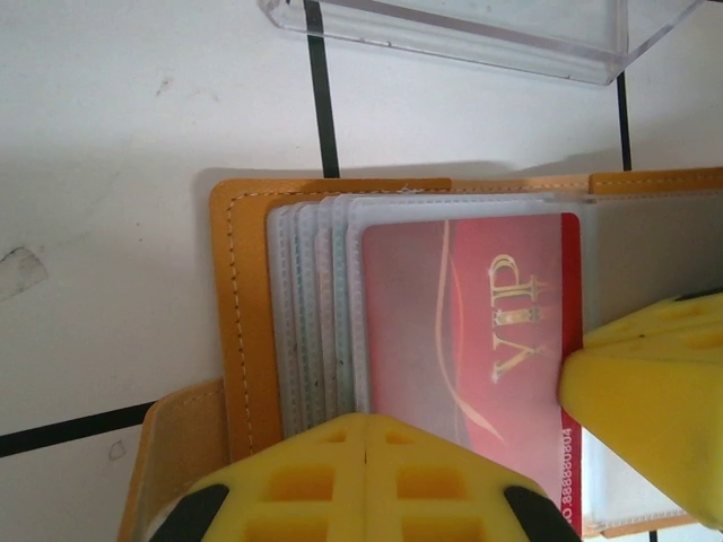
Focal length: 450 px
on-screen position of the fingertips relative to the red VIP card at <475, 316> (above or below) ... below
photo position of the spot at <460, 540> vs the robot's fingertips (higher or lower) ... lower
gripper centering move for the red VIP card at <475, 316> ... right: 2.5 centimetres, up: 1.8 centimetres
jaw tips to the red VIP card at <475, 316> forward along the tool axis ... 1.8 centimetres
